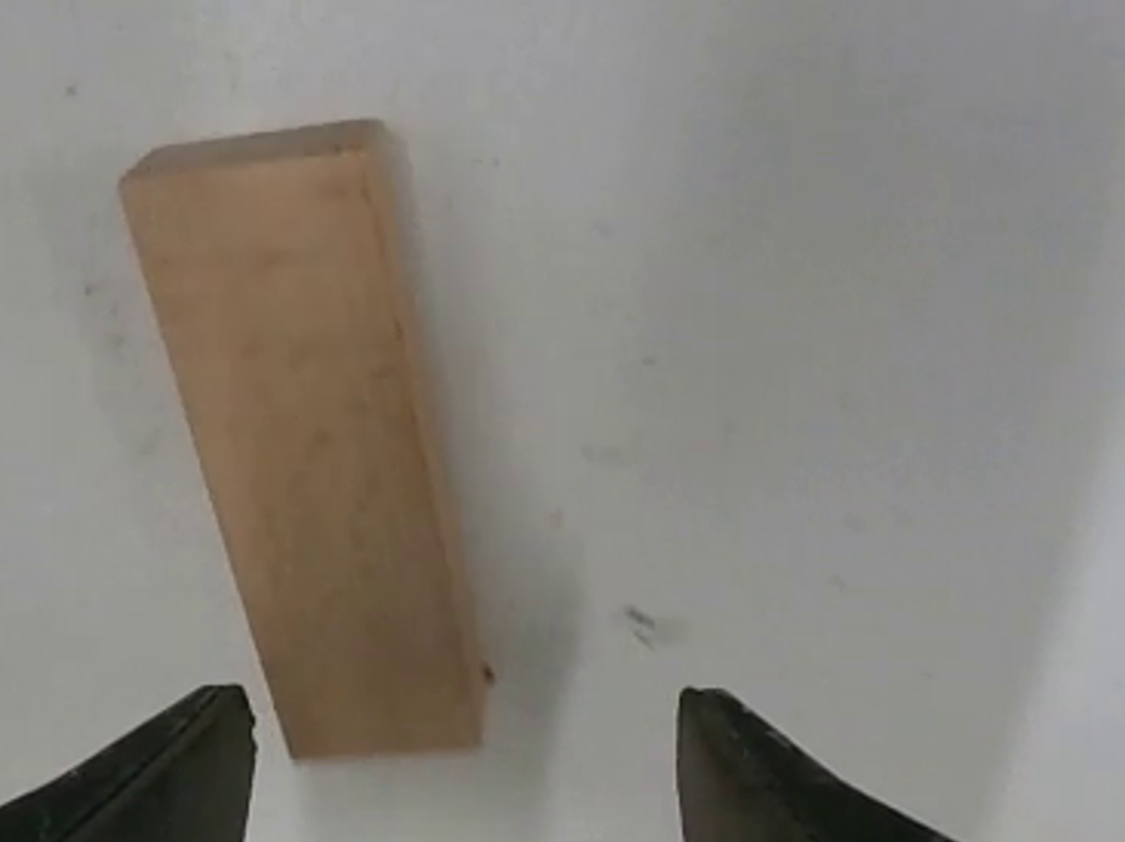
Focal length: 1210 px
The overall length of the long pale block located at (265,238) works out to 3 in.
